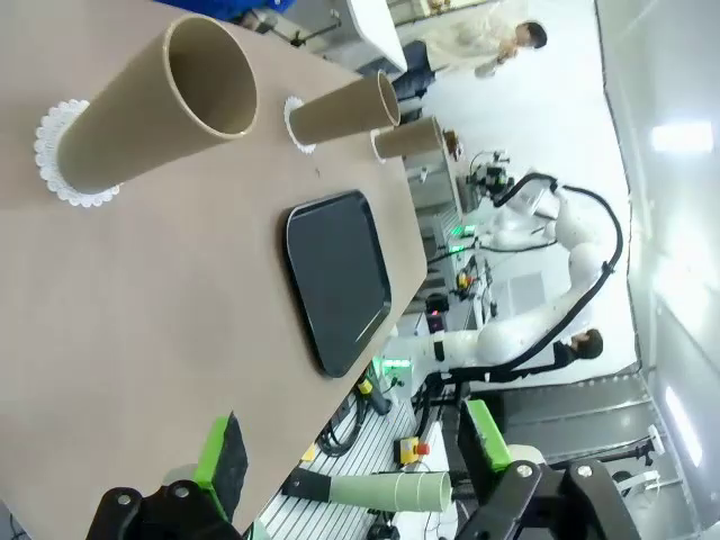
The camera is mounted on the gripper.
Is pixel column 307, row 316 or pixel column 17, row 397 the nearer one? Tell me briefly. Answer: Pixel column 17, row 397 is the nearer one.
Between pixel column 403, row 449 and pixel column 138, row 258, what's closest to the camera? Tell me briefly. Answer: I'd say pixel column 138, row 258.
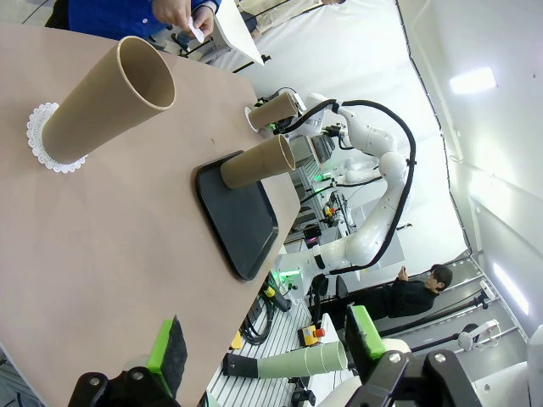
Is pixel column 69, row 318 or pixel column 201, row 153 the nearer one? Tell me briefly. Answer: Pixel column 69, row 318 is the nearer one.
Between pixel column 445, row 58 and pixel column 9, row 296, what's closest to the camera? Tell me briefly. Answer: I'd say pixel column 9, row 296.
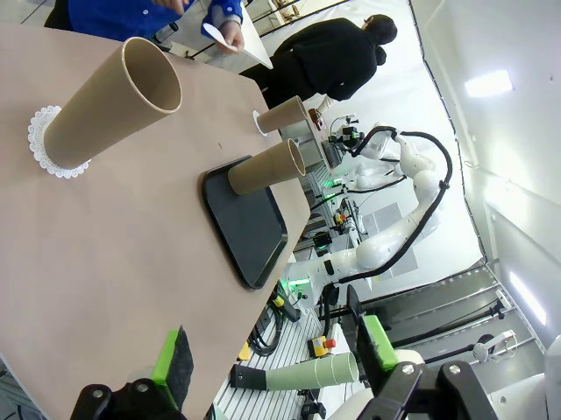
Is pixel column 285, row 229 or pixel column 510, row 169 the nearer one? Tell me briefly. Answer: Pixel column 285, row 229 is the nearer one.
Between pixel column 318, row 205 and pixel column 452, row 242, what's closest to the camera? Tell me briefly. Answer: I'd say pixel column 318, row 205.
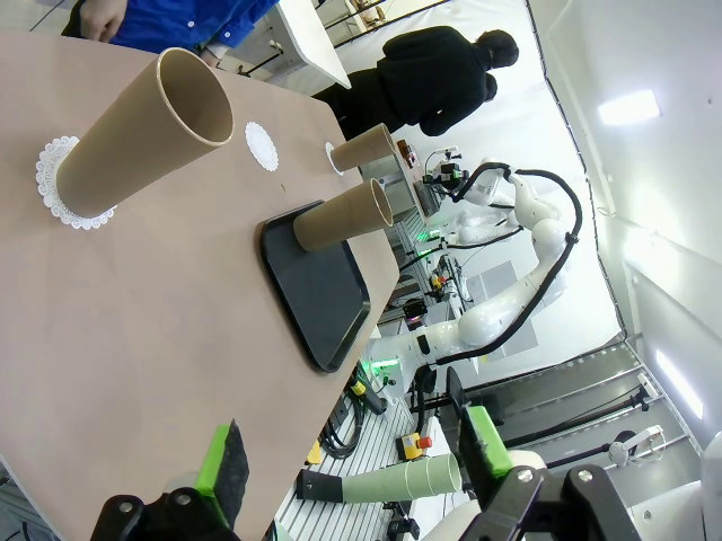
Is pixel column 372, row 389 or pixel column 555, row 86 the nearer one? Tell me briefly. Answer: Pixel column 372, row 389 is the nearer one.
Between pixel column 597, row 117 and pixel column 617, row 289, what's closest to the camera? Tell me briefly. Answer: I'd say pixel column 597, row 117.
